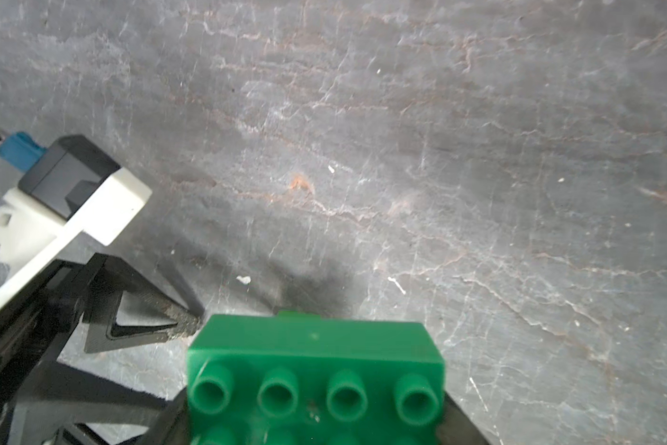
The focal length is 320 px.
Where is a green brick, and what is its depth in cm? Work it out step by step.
Position in the image: (312, 394)
Edges: (188, 390), (442, 406)
Span in pixels = sqrt((442 - 188)**2 + (406 - 390)**2) = 255 px
Physical span ~ 5.9 cm
Distance from the camera = focal length * physical span / span in pixels = 320 * 5.9 / 255 = 7.4 cm
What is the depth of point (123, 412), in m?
0.142
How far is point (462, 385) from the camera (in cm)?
22.4
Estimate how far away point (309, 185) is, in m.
0.238
